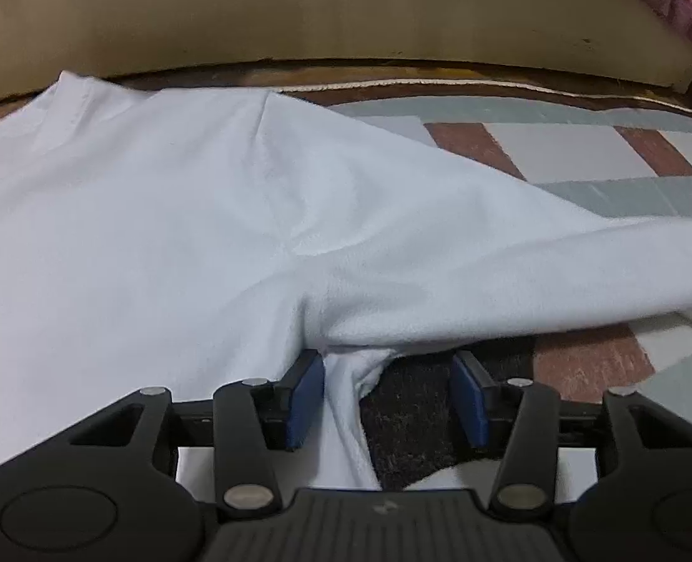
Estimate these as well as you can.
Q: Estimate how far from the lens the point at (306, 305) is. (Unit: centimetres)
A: 16.6 centimetres
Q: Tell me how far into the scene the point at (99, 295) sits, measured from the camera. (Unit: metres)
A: 0.171 metres
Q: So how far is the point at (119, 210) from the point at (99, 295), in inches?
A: 1.9 inches
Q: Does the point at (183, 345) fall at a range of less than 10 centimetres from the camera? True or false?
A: False
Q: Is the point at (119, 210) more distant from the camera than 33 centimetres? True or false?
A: False
